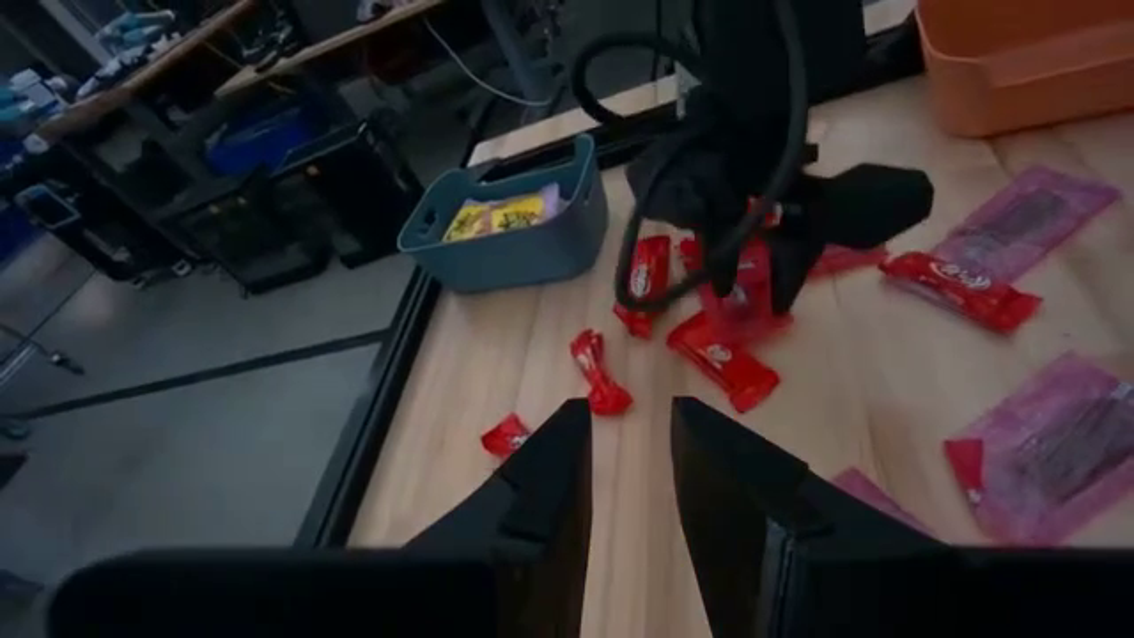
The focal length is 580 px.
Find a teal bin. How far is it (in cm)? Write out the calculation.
Position in the image: (544, 254)
Opposite edges: (404, 253), (604, 198)
Apparent span = sqrt((604 - 404)^2 + (253 - 198)^2) = 207 px
Real span: about 20.4 cm
Depth = focal length * real span / apparent span = 580 * 20.4 / 207 = 57.2 cm
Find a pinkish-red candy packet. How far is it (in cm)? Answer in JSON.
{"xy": [1040, 459], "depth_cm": 29.4}
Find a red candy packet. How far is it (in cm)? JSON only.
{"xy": [730, 365], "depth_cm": 40.4}
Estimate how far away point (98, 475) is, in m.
2.34
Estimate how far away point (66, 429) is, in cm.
272.3
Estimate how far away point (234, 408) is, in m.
2.25
